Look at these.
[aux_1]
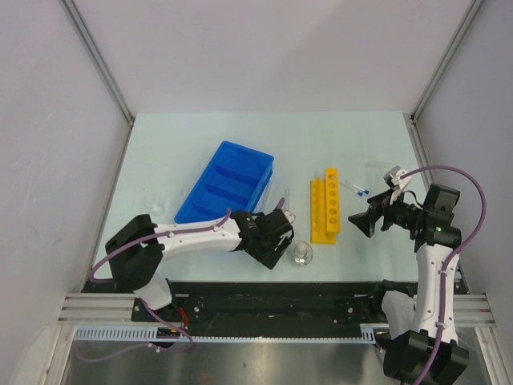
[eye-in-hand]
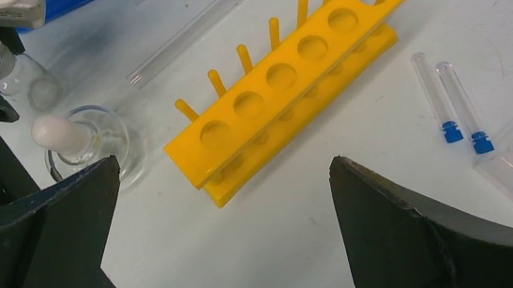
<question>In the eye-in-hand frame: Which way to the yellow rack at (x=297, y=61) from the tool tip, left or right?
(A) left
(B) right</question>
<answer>B</answer>
